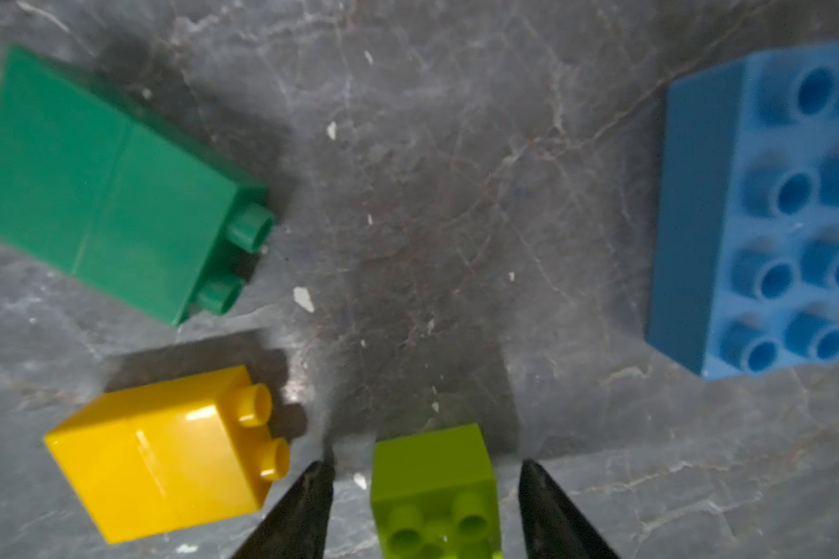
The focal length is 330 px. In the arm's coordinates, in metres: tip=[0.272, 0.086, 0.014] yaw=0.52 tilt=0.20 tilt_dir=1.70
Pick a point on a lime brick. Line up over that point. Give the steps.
Lime brick: at (435, 482)
Spot straight below the gripper: (431, 476)
Gap right in the picture ≈ 0.000 m
Gap up in the picture ≈ 0.009 m
Picture right, in the arm's axes = (cos(yaw), sin(yaw)) = (cos(0.52), sin(0.52)) = (0.868, 0.497)
Picture up, in the arm's axes = (-sin(yaw), cos(yaw)) = (-0.497, 0.868)
Move = gap right × picture right + gap up × picture up = 0.000 × (0.868, 0.497) + 0.009 × (-0.497, 0.868) = (-0.004, 0.008) m
Target = tip + move = (0.272, 0.086) + (-0.004, 0.008) = (0.268, 0.094) m
Distance to move = √((-0.004)² + 0.008²) = 0.009 m
Lined up already (within 0.02 m)? 0.009 < 0.02, so yes
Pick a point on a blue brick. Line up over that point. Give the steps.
Blue brick: at (767, 211)
Spot straight below the gripper: (431, 476)
Gap right in the picture ≈ 0.062 m
Gap up in the picture ≈ 0.072 m
Picture right, in the arm's axes = (cos(yaw), sin(yaw)) = (cos(0.52), sin(0.52)) = (0.868, 0.497)
Picture up, in the arm's axes = (-sin(yaw), cos(yaw)) = (-0.497, 0.868)
Move = gap right × picture right + gap up × picture up = 0.062 × (0.868, 0.497) + 0.072 × (-0.497, 0.868) = (0.018, 0.093) m
Target = tip + move = (0.272, 0.086) + (0.018, 0.093) = (0.290, 0.179) m
Distance to move = √(0.018² + 0.093²) = 0.095 m
Lined up already (within 0.02 m)? 0.095 ≥ 0.02, so no
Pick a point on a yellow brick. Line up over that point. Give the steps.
Yellow brick: at (168, 452)
Spot straight below the gripper: (431, 476)
Gap right in the picture ≈ -0.062 m
Gap up in the picture ≈ 0.021 m
Picture right, in the arm's axes = (cos(yaw), sin(yaw)) = (cos(0.52), sin(0.52)) = (0.868, 0.497)
Picture up, in the arm's axes = (-sin(yaw), cos(yaw)) = (-0.497, 0.868)
Move = gap right × picture right + gap up × picture up = -0.062 × (0.868, 0.497) + 0.021 × (-0.497, 0.868) = (-0.064, -0.013) m
Target = tip + move = (0.272, 0.086) + (-0.064, -0.013) = (0.208, 0.073) m
Distance to move = √((-0.064)² + (-0.013)²) = 0.065 m
Lined up already (within 0.02 m)? 0.065 ≥ 0.02, so no
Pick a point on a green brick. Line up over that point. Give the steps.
Green brick: at (107, 186)
Spot straight below the gripper: (431, 476)
Gap right in the picture ≈ -0.061 m
Gap up in the picture ≈ 0.075 m
Picture right, in the arm's axes = (cos(yaw), sin(yaw)) = (cos(0.52), sin(0.52)) = (0.868, 0.497)
Picture up, in the arm's axes = (-sin(yaw), cos(yaw)) = (-0.497, 0.868)
Move = gap right × picture right + gap up × picture up = -0.061 × (0.868, 0.497) + 0.075 × (-0.497, 0.868) = (-0.090, 0.035) m
Target = tip + move = (0.272, 0.086) + (-0.090, 0.035) = (0.182, 0.121) m
Distance to move = √((-0.090)² + 0.035²) = 0.097 m
Lined up already (within 0.02 m)? 0.097 ≥ 0.02, so no
